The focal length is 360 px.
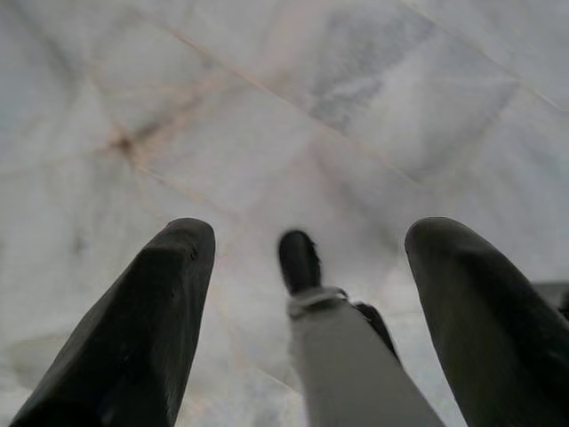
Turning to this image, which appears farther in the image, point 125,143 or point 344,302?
point 125,143

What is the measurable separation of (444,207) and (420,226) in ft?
2.00

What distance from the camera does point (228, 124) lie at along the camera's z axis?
2.146ft

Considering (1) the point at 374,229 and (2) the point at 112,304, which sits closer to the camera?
(2) the point at 112,304

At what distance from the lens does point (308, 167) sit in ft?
2.15

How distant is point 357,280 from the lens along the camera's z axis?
2.189 ft

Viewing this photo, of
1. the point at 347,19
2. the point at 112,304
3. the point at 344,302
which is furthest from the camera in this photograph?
the point at 347,19

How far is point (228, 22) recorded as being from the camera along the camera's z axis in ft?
2.10

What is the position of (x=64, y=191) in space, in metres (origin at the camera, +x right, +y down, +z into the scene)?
(-0.418, -0.041, 0.674)

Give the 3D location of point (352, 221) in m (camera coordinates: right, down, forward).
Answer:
(0.115, 0.015, 0.660)

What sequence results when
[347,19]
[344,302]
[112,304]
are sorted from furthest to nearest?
1. [347,19]
2. [344,302]
3. [112,304]

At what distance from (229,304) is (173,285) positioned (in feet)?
2.08

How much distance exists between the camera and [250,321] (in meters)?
0.68

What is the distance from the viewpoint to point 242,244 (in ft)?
2.19

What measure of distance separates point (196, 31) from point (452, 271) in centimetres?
68.9

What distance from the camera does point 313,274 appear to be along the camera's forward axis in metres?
0.64

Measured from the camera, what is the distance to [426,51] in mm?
641

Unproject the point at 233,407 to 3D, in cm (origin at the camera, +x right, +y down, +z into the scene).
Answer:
(-10.6, 36.9, 69.1)

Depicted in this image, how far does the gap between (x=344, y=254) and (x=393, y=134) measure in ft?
0.76

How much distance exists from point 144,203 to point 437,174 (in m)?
0.54

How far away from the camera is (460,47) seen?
0.64 meters

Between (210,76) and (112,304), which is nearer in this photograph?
(112,304)

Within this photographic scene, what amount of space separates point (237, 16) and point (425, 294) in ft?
2.21
